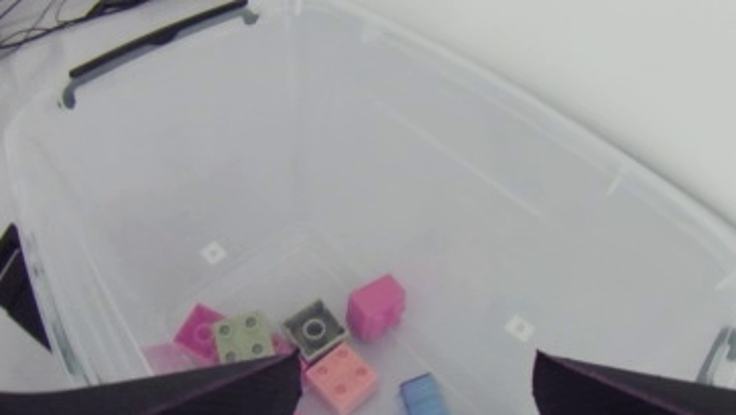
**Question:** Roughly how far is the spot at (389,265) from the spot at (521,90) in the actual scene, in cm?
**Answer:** roughly 31.1 cm

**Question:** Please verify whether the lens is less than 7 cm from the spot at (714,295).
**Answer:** no

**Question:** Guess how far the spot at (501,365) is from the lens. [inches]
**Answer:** roughly 11.1 in

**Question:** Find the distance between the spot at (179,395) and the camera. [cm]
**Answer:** roughly 6.3 cm

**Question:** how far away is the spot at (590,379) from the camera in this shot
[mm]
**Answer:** roughly 75 mm

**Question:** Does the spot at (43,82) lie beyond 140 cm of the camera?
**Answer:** no

